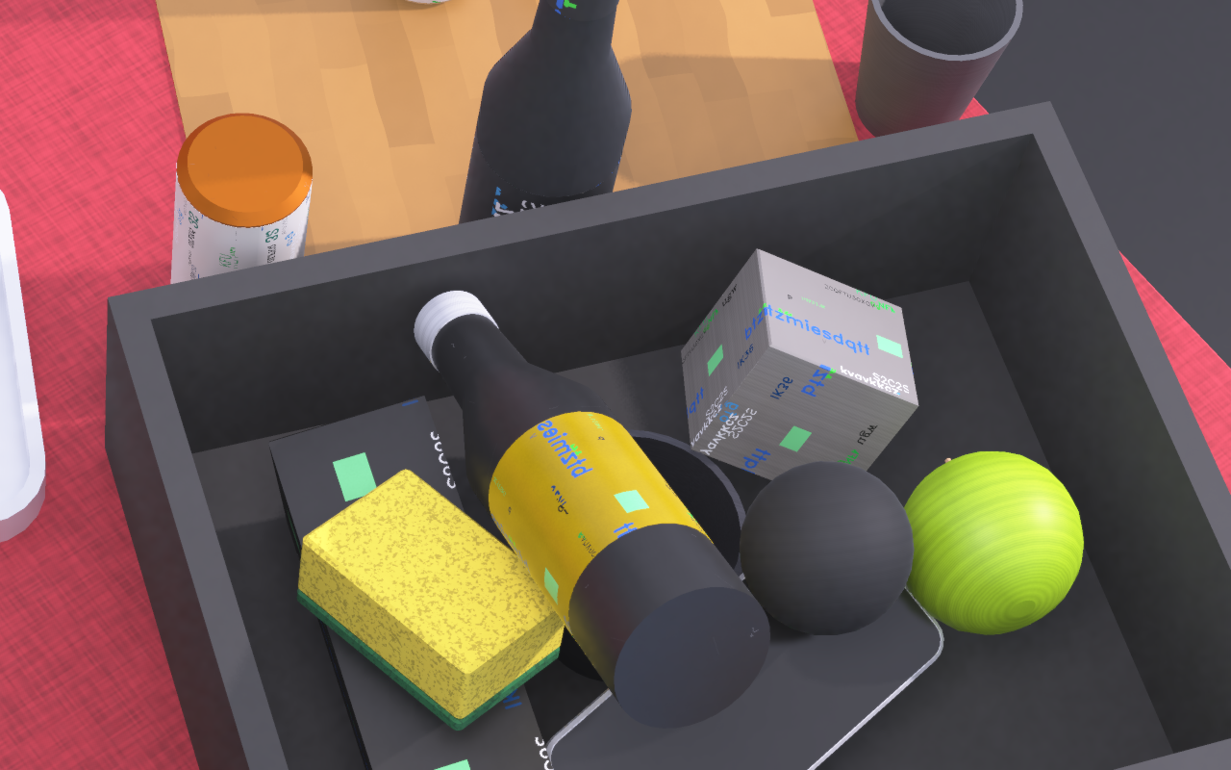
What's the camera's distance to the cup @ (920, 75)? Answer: I'd say 149cm.
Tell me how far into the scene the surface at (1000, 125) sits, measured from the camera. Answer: 142cm from the camera.
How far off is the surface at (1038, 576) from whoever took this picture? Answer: About 133cm.
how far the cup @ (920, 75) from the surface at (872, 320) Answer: Roughly 16cm.
